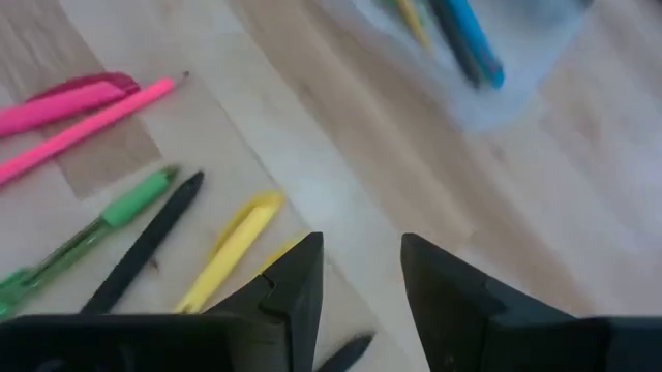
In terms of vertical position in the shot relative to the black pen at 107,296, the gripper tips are further up.
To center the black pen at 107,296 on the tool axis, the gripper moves 11.6 cm to the left and 4.5 cm down.
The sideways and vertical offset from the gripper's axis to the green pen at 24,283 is 15.0 cm to the left and 3.7 cm down.
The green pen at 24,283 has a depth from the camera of 15.0 cm.
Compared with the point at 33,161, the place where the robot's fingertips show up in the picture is lower.
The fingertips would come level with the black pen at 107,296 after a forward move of 3.2 cm.
